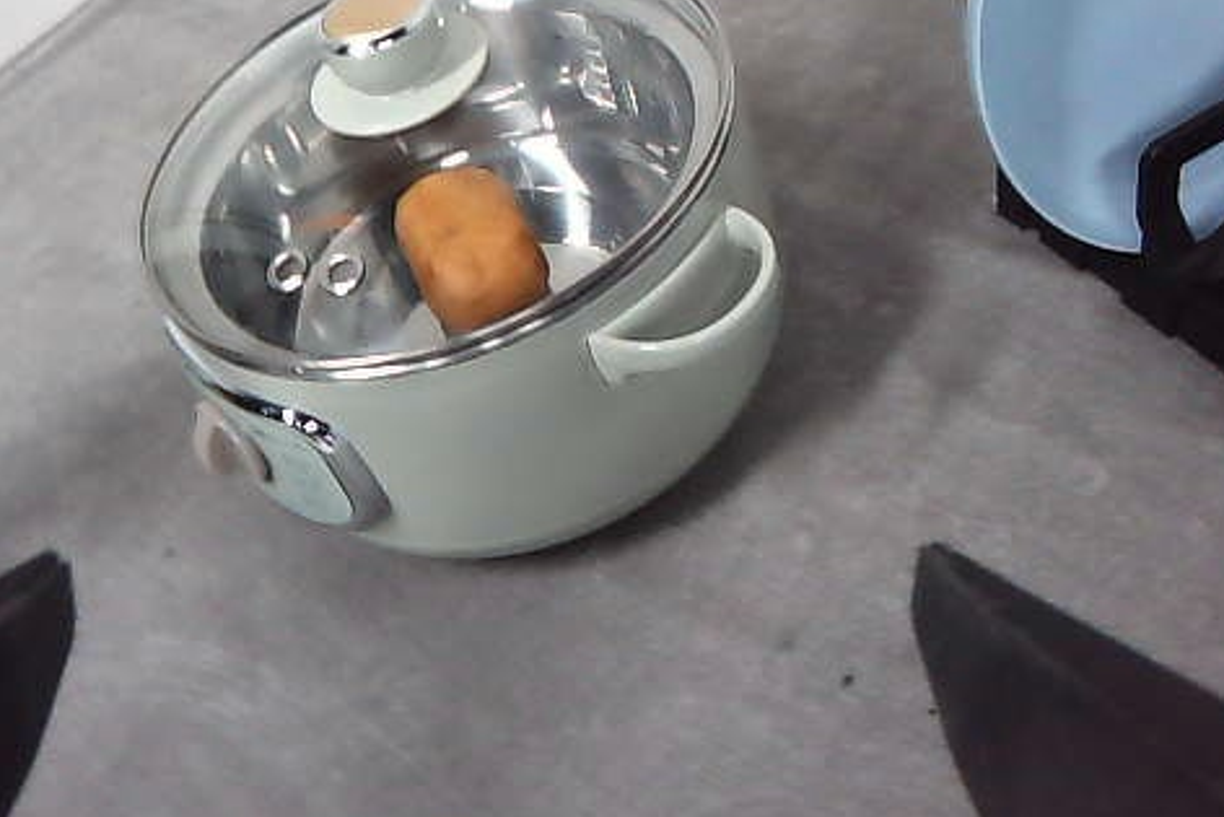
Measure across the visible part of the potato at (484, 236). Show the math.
True span ≈ 5.1 cm
Endpoints: (413, 272), (524, 217)
Span in the image = sqrt((524 - 413)^2 + (272 - 217)^2) = 124 px
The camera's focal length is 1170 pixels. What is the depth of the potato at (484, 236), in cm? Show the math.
Depth = focal length * true span / span in the image = 1170 * 5.1 / 124 = 48.1 cm
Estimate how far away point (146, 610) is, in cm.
51.5
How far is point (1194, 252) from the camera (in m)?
0.450
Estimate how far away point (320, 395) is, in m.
0.395
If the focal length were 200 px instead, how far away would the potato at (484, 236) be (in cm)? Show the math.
Depth = focal length * true span / span in the image = 200 * 5.1 / 124 = 8.2 cm
